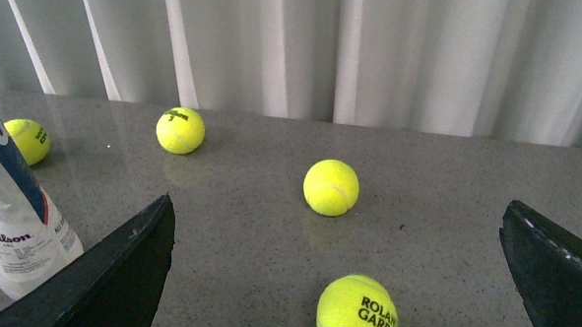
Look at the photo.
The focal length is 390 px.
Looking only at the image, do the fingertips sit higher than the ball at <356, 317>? yep
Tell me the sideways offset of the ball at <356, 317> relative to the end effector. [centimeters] 3.8 right
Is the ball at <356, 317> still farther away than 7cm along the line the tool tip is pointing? yep
